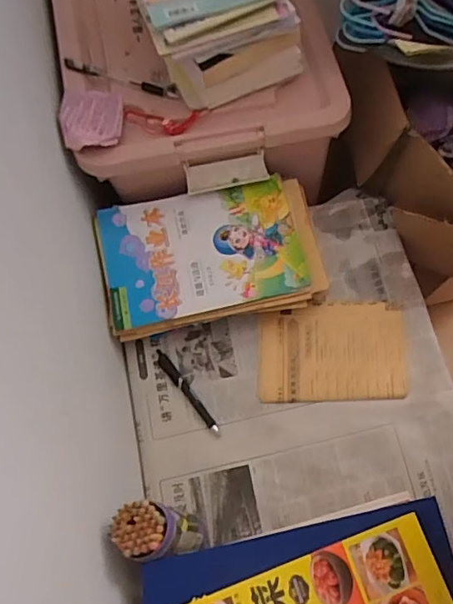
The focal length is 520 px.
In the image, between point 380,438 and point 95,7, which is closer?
point 380,438

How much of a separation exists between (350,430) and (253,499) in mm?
153

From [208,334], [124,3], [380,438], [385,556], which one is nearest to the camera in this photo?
[385,556]

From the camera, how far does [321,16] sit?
0.742 metres

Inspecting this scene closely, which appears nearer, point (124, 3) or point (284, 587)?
point (284, 587)

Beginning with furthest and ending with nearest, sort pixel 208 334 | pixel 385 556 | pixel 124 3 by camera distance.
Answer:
pixel 124 3, pixel 208 334, pixel 385 556

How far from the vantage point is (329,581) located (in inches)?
17.54

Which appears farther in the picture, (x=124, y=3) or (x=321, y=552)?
(x=124, y=3)

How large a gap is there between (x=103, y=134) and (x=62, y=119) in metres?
0.060

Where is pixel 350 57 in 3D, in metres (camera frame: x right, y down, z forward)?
(0.169, -0.323, 0.705)

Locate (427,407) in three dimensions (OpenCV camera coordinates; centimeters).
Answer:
(26.9, 14.1, 65.3)

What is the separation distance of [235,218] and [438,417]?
1.275 ft

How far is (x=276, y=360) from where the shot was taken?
0.710m

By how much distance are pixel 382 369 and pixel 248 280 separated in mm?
217

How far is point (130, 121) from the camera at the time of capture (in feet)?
2.365

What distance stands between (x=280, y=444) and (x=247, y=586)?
0.230m

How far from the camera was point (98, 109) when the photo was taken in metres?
0.716

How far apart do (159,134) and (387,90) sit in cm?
30.3

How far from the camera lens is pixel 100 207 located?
78.0cm

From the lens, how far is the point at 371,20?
2.226ft

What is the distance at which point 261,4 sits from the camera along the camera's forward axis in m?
0.632

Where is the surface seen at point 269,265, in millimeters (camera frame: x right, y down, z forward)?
(62, -47, 707)

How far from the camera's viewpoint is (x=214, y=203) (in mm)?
758
